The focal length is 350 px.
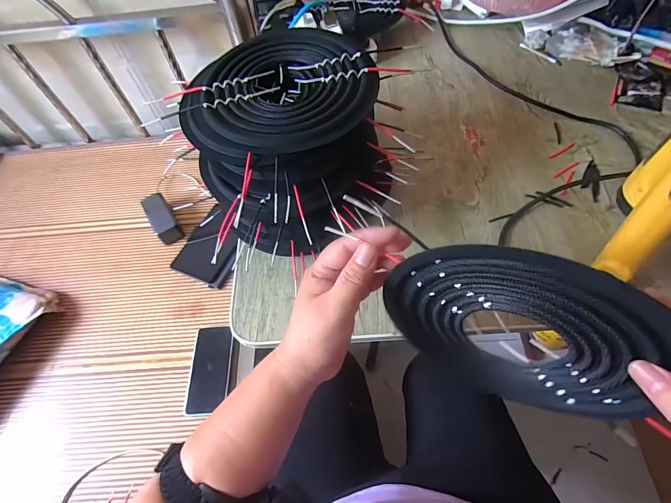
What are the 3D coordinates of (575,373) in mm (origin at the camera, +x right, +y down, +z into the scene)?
(158, 81, 232)

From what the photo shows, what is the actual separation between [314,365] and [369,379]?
80.5 cm

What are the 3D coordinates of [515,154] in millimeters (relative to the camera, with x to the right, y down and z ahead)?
(247, -133, 480)

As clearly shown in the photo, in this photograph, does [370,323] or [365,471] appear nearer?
[370,323]

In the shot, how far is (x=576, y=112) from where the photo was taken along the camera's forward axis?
51.1 centimetres

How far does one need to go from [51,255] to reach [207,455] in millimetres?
904

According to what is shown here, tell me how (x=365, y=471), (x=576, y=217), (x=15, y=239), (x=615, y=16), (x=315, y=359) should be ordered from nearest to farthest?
1. (x=315, y=359)
2. (x=576, y=217)
3. (x=365, y=471)
4. (x=615, y=16)
5. (x=15, y=239)

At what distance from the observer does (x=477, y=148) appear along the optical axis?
19.28 inches

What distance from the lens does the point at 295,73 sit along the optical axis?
0.36m

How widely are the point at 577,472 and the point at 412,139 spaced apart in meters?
0.93

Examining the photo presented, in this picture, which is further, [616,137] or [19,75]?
[19,75]

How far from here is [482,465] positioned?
45.7 centimetres

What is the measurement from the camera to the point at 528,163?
470mm

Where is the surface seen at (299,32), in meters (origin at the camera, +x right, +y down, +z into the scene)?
(-0.040, -0.241, 0.386)

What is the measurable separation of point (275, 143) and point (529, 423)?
3.219 ft

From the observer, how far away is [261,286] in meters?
0.41

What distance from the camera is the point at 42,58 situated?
88.1cm

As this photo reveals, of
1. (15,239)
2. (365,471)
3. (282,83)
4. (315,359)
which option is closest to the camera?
(315,359)

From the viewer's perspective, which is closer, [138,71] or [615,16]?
[615,16]

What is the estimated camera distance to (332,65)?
0.35m

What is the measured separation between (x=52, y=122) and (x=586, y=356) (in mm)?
1406

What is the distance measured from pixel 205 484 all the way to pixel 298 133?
27.9 centimetres

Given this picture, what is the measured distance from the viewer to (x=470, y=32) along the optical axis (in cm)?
63.1
